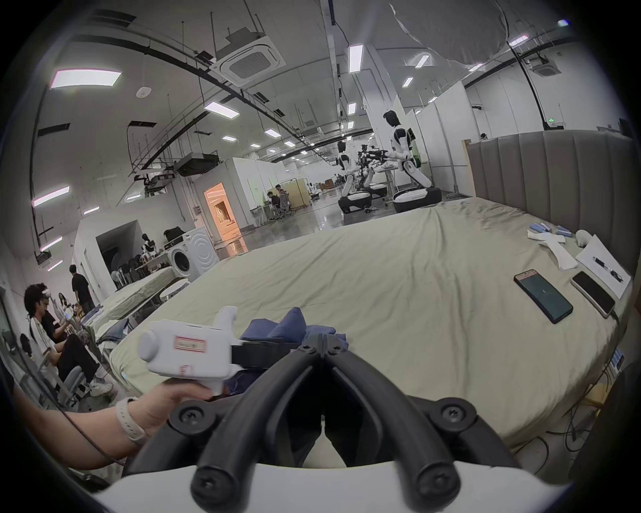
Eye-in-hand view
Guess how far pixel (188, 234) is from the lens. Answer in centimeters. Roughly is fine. It's about 246 centimeters away.
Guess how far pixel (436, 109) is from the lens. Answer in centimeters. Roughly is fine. It's about 226 centimeters away.
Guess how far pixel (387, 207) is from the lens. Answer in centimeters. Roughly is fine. It's about 361 centimeters away.
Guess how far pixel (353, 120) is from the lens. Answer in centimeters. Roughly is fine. It's about 731 centimeters away.
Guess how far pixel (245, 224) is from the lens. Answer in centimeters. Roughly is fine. It's about 764 centimeters away.
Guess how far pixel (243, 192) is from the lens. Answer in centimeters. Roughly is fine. It's about 707 centimeters away.
